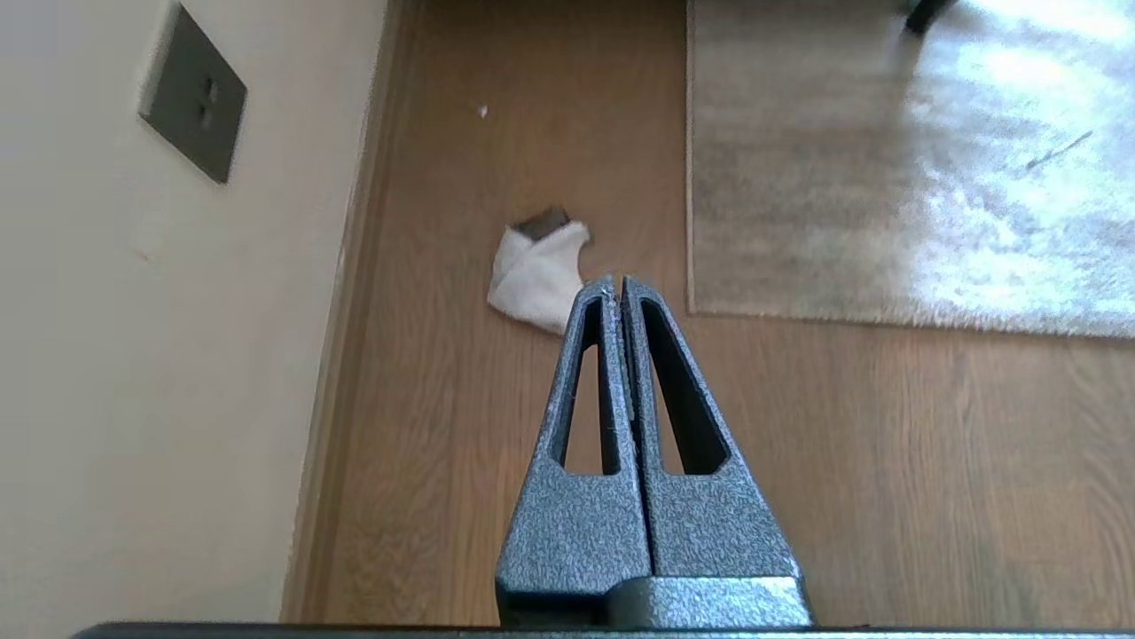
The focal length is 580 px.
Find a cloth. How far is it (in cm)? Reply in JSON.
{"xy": [536, 275], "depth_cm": 69.0}
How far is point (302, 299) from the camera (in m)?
0.567
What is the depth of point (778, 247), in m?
0.746
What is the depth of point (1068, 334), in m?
0.723
